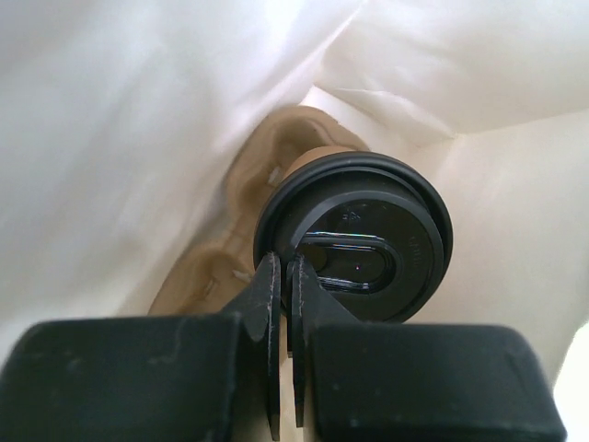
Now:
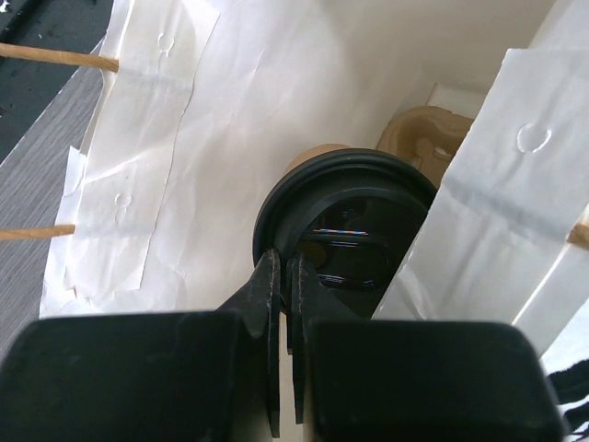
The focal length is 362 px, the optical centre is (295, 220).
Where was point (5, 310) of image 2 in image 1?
out of view
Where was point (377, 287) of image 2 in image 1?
moved
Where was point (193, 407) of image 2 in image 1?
on the gripper
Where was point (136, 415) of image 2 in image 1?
on the gripper
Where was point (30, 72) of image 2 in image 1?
out of view
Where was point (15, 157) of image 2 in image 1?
out of view
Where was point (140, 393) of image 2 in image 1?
on the gripper
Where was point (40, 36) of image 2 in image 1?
out of view
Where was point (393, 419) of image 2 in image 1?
on the gripper
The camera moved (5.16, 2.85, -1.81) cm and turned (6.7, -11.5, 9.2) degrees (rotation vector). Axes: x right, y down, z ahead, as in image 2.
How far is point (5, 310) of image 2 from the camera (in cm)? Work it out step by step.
Same point in image 1: out of view, so can't triangulate
Depth ≈ 30.7 cm
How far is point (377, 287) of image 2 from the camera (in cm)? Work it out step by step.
Same point in image 1: it moved, so can't triangulate
Depth ≈ 15.8 cm
